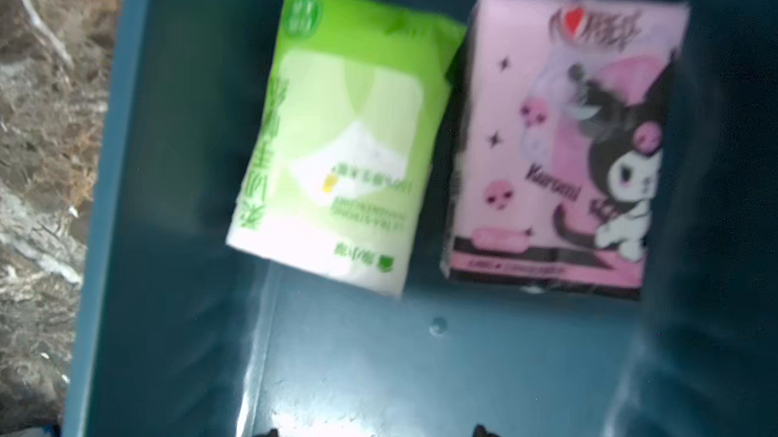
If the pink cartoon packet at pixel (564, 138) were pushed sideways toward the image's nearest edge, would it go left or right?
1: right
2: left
1: right
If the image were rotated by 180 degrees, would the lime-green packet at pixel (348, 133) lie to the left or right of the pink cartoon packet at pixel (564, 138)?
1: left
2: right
2: right
